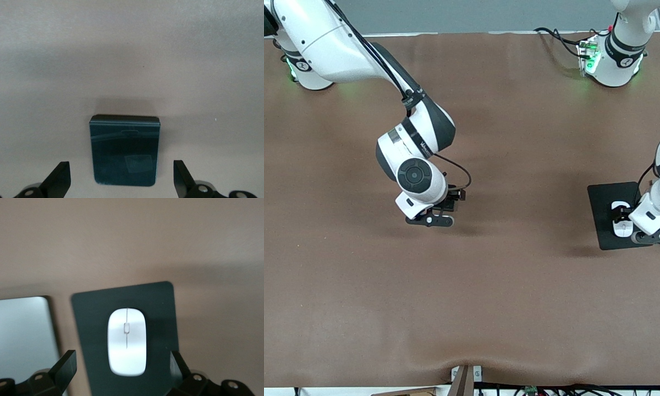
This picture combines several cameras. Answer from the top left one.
Operator: Looking at the black phone at (x=124, y=150), how wide is it? Measure in inches. Leave out the unit.
Robot: 2.7
Operator: How far is the black phone at (x=124, y=150) from me, looking through this camera? Measure in inches. Leave out the unit.
Robot: 7.1
